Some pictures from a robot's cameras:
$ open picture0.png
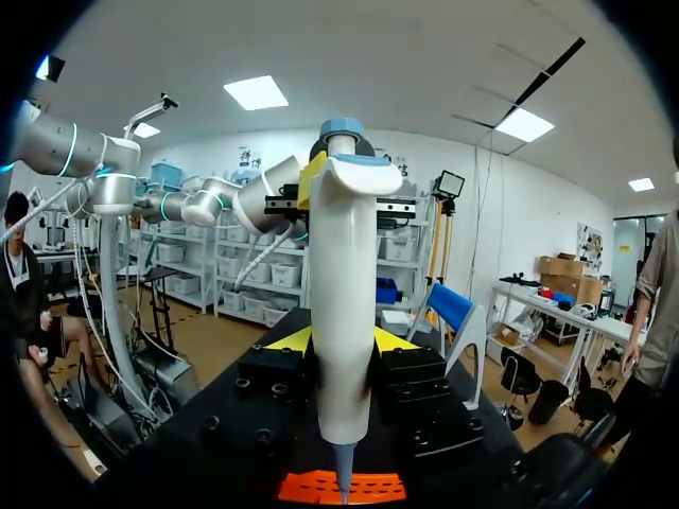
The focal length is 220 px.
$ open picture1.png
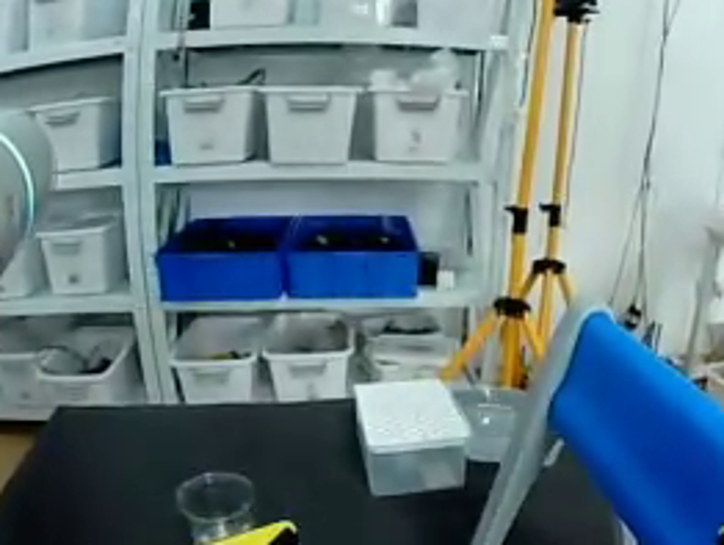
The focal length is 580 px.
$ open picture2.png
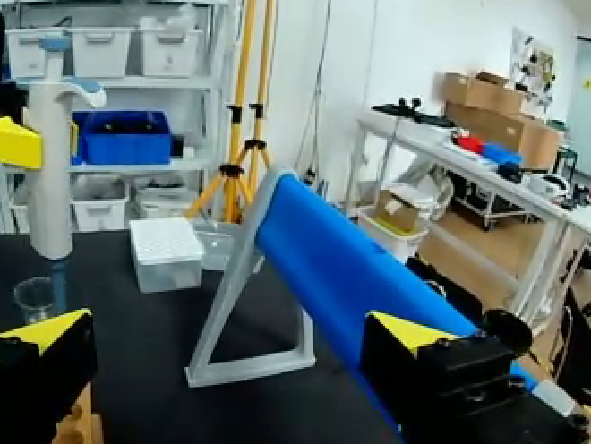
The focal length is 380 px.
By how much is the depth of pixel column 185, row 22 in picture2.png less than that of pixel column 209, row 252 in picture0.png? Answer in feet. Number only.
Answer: 4.3
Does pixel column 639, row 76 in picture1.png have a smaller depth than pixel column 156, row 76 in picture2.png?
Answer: No.
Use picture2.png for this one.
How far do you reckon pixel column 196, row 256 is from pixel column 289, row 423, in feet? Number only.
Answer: 1.0
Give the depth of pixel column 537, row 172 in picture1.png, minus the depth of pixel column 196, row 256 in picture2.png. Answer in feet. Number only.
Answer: 5.6
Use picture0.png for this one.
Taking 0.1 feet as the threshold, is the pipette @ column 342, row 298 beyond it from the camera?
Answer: Yes.
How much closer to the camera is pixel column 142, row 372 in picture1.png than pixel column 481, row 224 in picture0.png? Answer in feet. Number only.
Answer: 1.6
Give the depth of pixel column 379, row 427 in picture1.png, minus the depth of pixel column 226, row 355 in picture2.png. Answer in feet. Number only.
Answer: 0.3
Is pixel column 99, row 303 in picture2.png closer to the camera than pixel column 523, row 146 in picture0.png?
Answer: Yes.
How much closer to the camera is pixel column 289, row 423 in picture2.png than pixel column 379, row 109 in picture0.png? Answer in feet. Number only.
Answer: 5.9
